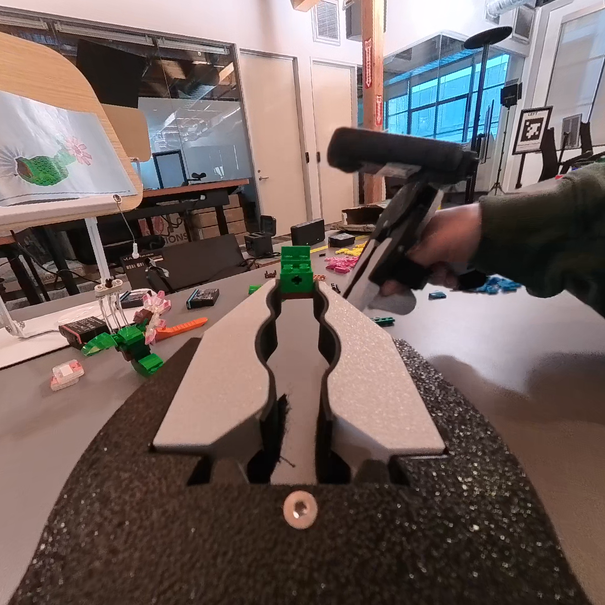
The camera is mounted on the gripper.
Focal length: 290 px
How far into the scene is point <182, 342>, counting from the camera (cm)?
34.4
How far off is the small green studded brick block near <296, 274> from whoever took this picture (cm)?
13.6
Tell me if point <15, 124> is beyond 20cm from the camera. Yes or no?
Yes
